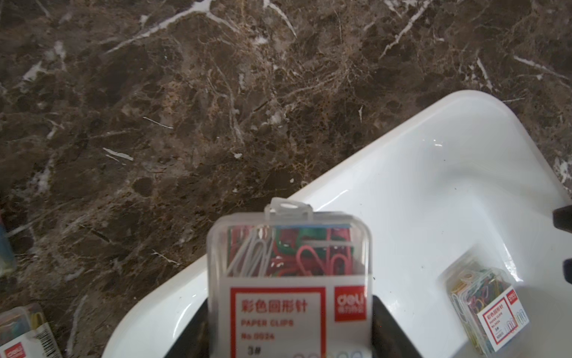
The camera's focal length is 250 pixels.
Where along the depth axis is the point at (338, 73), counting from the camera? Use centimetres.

27 centimetres

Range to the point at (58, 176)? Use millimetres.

214 millimetres

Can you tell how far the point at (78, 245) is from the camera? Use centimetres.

21 centimetres

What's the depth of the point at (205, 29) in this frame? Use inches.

10 inches

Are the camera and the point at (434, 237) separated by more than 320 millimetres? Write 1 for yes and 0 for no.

0

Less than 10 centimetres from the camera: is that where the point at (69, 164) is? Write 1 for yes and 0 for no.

0

